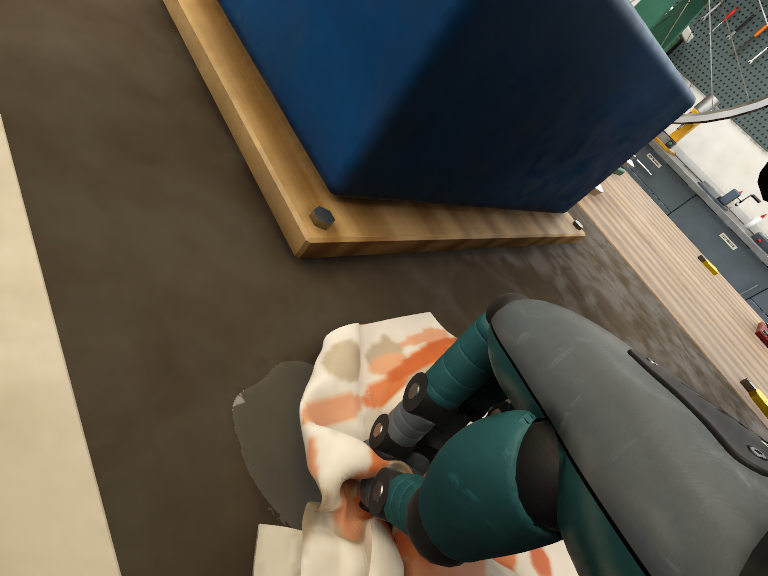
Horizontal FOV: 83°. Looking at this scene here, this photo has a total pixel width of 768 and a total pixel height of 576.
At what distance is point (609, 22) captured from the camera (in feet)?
0.823

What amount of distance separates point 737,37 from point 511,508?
461.0 cm

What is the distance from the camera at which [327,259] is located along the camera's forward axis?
25.9 cm

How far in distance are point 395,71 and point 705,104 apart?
383.4cm

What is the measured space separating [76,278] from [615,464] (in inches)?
7.35

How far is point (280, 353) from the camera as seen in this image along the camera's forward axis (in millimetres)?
200

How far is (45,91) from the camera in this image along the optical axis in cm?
21.2

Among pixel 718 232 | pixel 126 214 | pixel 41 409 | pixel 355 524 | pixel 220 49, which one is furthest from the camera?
pixel 718 232

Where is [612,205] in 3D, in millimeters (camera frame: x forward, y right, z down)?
(852, 450, -162)

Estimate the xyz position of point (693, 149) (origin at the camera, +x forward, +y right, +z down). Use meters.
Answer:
(3.562, 2.550, -1.141)

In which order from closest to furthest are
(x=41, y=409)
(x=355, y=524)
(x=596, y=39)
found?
(x=41, y=409) → (x=355, y=524) → (x=596, y=39)

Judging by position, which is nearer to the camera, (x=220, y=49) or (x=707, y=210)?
(x=220, y=49)

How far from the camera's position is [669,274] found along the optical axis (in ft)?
2.555

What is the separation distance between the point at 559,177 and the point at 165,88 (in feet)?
1.121

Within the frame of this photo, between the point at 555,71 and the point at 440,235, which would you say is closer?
the point at 555,71

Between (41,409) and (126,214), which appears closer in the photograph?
(41,409)

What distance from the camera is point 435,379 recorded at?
153 mm

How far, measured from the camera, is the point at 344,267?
0.865ft

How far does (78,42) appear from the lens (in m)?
0.246

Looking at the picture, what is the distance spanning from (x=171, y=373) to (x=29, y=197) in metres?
0.094

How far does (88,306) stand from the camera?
16.3cm

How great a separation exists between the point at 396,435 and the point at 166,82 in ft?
0.838

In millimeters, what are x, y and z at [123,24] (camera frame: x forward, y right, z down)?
(281, -169, -171)
